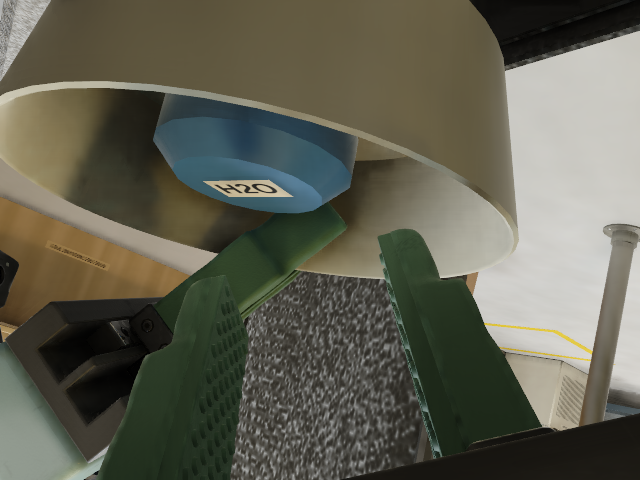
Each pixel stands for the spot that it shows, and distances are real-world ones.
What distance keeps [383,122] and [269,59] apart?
0.89 inches

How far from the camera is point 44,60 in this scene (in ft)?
0.37

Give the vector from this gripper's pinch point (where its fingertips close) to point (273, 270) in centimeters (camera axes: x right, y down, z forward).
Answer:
(-1.4, -0.1, 6.0)

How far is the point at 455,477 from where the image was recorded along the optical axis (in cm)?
6.0

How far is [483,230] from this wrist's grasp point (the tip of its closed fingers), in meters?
0.06

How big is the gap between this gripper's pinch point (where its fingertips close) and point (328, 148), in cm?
4.2

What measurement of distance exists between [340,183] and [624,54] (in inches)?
40.57

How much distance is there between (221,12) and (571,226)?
1829mm

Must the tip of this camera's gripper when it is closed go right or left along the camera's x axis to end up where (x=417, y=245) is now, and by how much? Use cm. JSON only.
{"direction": "right", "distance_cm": 2.5}

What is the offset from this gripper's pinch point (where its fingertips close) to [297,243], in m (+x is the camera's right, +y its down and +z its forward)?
(-0.006, -0.011, 0.063)

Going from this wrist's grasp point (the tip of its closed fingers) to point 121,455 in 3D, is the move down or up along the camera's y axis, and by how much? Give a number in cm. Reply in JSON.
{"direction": "down", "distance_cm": 2.3}

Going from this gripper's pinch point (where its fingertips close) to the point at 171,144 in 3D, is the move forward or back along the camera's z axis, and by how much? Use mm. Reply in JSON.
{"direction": "forward", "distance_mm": 21}

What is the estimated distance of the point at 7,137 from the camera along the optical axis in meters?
0.15

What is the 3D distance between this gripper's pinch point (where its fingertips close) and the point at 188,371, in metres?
0.05

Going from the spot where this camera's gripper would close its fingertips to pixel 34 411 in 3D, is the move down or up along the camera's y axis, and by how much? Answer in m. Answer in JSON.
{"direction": "down", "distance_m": 0.039}

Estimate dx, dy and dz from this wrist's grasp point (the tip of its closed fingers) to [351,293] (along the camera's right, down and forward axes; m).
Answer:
(0.043, 0.056, 0.607)

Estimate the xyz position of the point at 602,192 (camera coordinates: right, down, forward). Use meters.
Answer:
(0.718, -0.121, 1.510)

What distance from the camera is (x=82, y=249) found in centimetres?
239.7

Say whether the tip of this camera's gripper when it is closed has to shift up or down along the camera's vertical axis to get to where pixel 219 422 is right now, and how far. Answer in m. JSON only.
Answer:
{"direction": "down", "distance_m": 0.023}

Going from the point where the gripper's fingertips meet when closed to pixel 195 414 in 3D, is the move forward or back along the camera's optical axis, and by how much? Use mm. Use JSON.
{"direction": "back", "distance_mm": 48}
